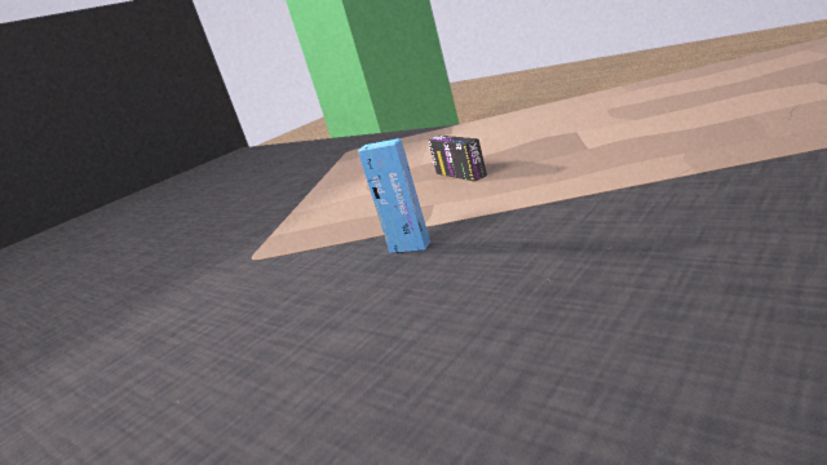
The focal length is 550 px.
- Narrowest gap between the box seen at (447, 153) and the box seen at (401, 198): 9.7 centimetres
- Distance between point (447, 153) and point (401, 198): 12.5 centimetres
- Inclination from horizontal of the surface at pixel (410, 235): 90 deg
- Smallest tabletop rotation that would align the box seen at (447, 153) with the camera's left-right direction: 59 deg
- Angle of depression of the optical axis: 21 deg
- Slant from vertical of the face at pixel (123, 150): 0 deg
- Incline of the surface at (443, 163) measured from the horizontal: 90 deg
